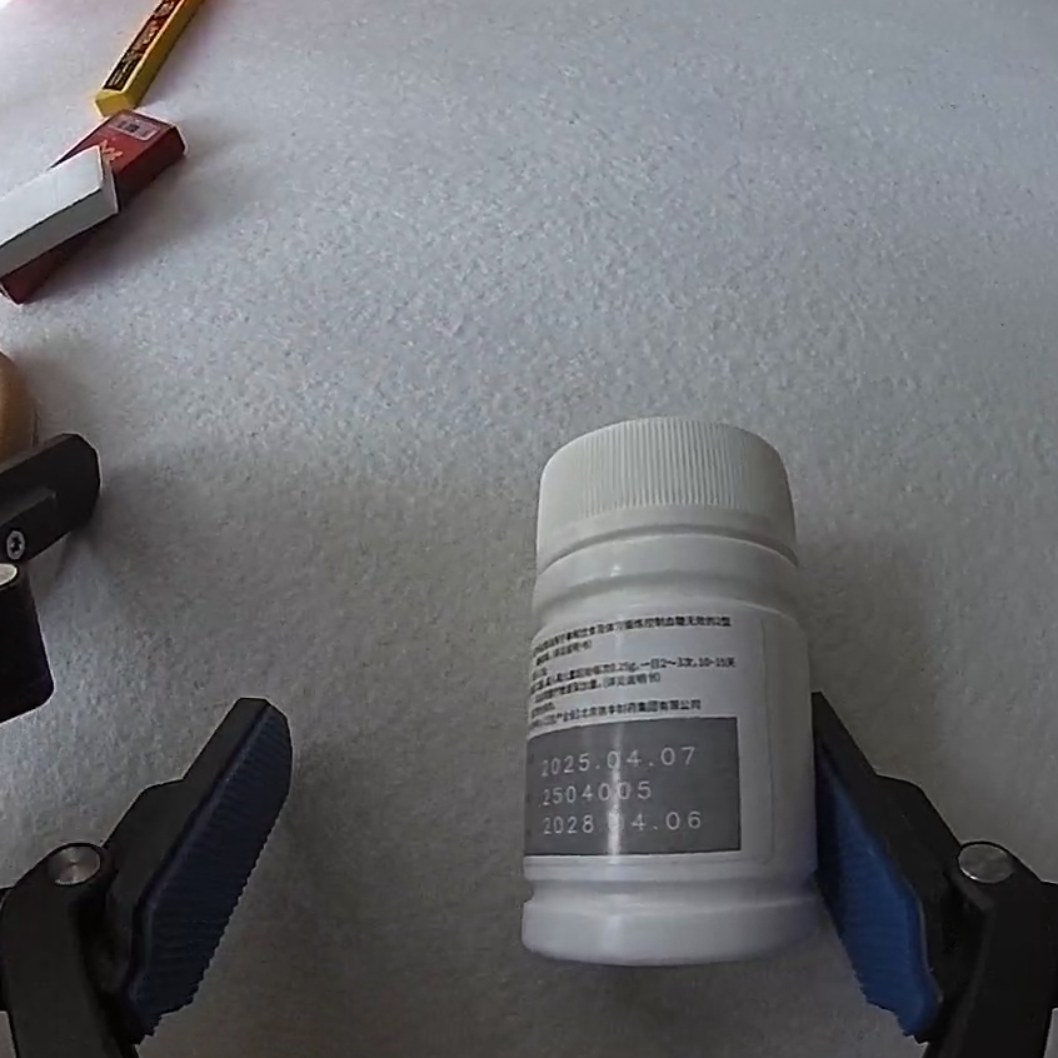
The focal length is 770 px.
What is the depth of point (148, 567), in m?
0.137
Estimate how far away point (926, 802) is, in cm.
8.2
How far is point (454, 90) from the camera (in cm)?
20.0
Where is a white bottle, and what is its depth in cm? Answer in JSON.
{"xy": [669, 684], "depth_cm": 8.7}
